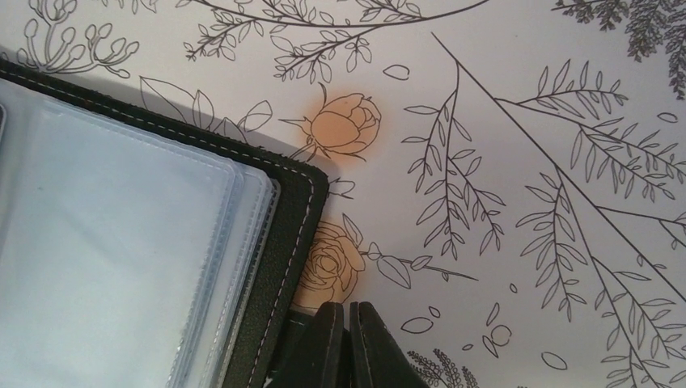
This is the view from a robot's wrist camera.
distance camera the spot at pixel (552,216)

Roughly 94 millimetres

How far away does the spot at pixel (298,132) sit from the point where this was shot?

Roughly 97 millimetres

How far is the spot at pixel (530,239) from me, looking through this camera?

Roughly 95 millimetres

The spot at pixel (278,22) — depth?

Roughly 95 millimetres

